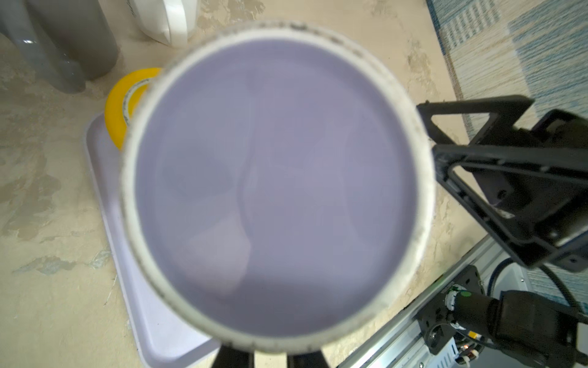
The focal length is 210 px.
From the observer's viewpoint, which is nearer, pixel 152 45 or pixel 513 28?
pixel 152 45

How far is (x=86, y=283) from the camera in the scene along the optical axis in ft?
0.668

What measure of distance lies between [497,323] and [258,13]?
22.38 inches

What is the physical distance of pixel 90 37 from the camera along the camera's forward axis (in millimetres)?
188

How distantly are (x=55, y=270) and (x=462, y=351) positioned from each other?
63.3 centimetres

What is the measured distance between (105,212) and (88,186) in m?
0.034

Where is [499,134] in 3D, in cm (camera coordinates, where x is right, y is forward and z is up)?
(18.4, 17.4, 3.4)

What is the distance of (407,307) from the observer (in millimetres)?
363

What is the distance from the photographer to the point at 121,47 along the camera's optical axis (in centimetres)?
24.4

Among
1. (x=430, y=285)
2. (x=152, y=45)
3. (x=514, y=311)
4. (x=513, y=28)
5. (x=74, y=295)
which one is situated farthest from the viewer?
(x=513, y=28)

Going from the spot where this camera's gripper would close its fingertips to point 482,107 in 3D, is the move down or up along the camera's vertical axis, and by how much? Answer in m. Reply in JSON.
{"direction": "up", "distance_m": 0.105}

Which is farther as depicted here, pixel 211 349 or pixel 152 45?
pixel 152 45

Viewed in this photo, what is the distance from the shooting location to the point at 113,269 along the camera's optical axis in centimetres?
21.3

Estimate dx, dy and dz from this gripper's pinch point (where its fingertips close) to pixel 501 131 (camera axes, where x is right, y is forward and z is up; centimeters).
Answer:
(18.5, 7.8, 8.7)

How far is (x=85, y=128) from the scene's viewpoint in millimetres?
220

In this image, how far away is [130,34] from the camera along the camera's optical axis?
0.816ft

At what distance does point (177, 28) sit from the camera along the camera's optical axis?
0.180 m

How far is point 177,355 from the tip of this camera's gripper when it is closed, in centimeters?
21.2

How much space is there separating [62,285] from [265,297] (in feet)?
0.843

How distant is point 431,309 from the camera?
0.368m

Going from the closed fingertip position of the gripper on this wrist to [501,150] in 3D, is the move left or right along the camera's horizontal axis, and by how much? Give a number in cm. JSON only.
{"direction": "right", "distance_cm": 11.8}

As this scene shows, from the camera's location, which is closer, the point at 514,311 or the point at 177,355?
the point at 177,355

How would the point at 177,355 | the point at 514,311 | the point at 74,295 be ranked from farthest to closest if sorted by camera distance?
the point at 514,311, the point at 177,355, the point at 74,295

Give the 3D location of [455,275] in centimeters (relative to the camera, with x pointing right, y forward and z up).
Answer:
(35.2, 41.6, -18.6)

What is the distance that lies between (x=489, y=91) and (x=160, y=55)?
27.79 inches

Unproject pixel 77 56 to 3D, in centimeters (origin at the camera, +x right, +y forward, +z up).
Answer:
(-19.1, 19.2, 10.6)

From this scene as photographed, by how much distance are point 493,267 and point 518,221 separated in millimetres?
528
